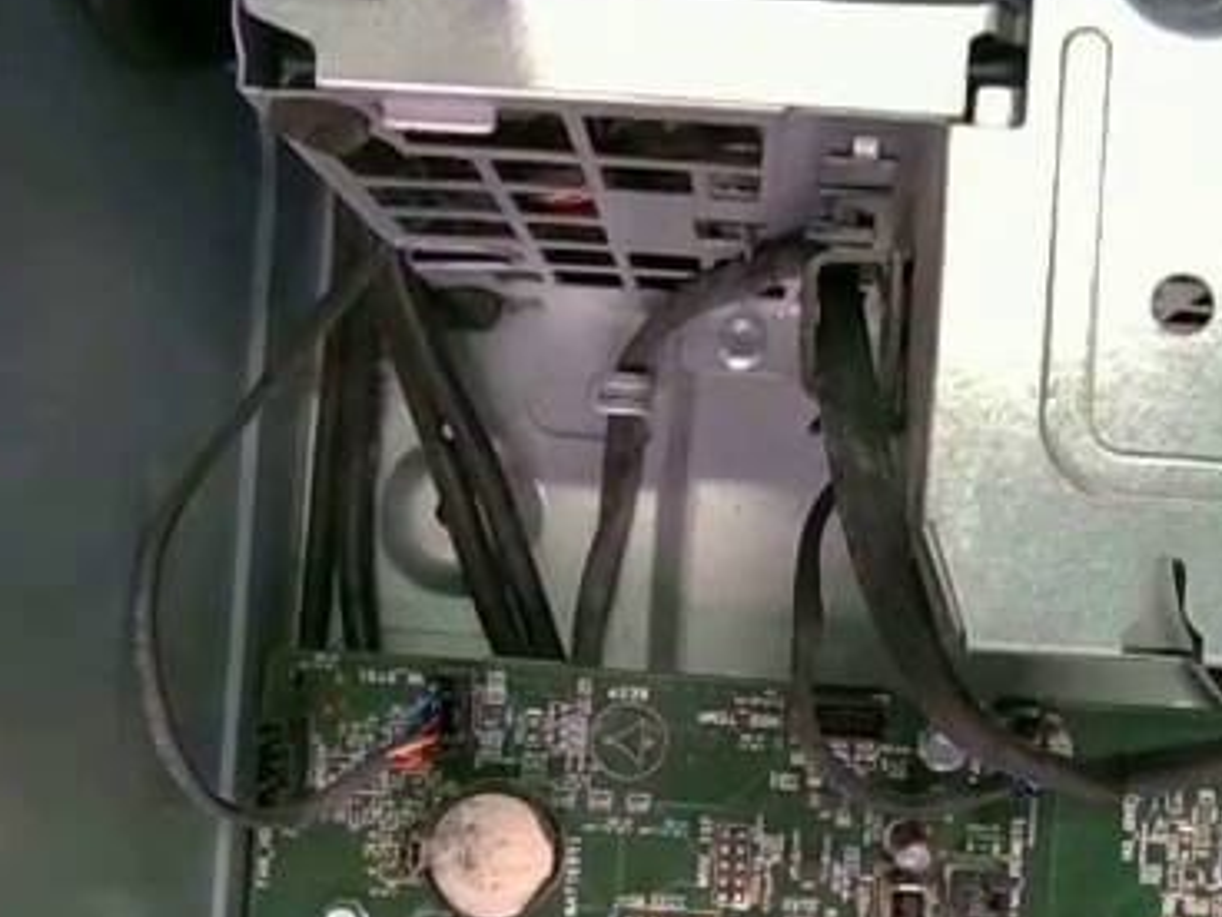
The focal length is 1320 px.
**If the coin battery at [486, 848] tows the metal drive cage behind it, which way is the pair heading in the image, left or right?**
left

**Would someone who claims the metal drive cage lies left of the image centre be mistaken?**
yes

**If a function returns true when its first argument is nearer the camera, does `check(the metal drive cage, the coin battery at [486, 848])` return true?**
yes

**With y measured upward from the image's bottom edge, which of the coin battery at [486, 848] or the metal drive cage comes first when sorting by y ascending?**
the coin battery

